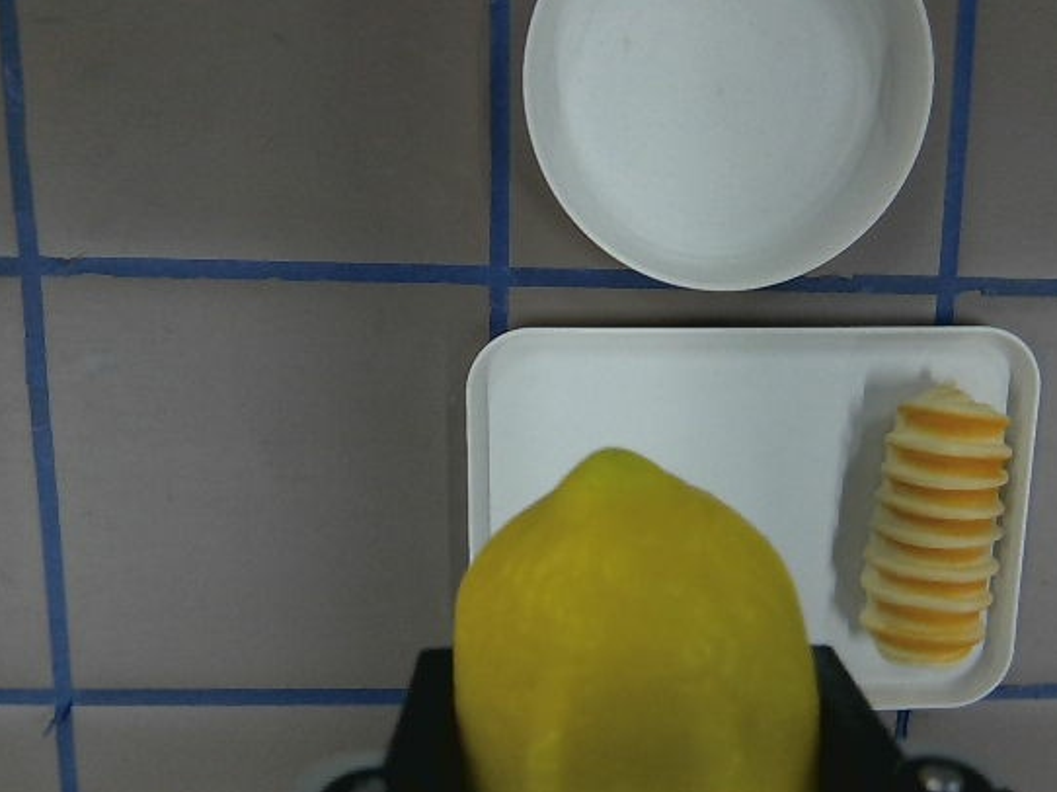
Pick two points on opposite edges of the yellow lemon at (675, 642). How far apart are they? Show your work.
True size ≈ 5.5 cm
Edge pixels: (455, 642), (806, 642)
Size in pixels = 806 - 455 = 351 px
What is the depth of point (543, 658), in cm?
13.1
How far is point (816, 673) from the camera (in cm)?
14.2
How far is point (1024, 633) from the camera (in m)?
0.522
